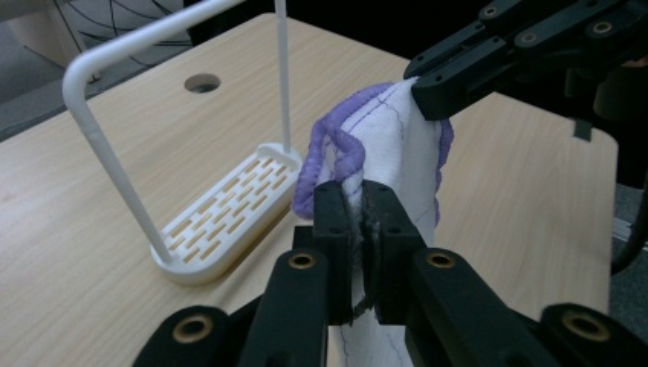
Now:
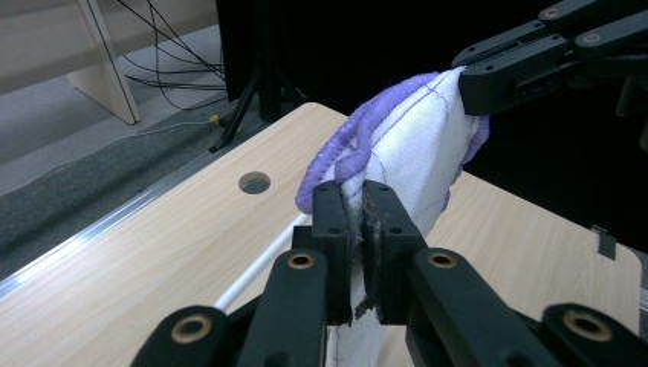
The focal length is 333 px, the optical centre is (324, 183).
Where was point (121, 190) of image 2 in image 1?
hidden
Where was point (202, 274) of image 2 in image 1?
[137, 166]
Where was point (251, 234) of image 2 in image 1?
[196, 129]
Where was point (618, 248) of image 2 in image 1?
[593, 132]
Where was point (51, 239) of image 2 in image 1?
hidden
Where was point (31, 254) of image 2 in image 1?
out of view
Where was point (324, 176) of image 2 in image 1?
moved
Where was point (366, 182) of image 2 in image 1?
moved
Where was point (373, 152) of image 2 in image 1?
moved
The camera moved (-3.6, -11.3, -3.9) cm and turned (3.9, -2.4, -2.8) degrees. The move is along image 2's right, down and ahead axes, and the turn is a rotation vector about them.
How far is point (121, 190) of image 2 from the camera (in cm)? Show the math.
Same point in image 1: hidden, so can't triangulate
Estimated depth: about 128.8 cm
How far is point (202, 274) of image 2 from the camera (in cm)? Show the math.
Same point in image 1: (137, 166)
Lens distortion: small
Without the rotation = (137, 166) rotated by (-3.9, 2.4, 2.8) degrees = (156, 180)
Disparity in y = 180 - 274 = -94 px
Pixels from centre = 180 - 183 = -3 px
Depth = (focal length * move down - pixels from centre * move ahead) / disparity = (333 * (-11.3) - (-3) * (-3.9)) / (-94) = (-3762.9 - 11.7) / (-94) = -3774.6 / (-94) = 40.2 cm
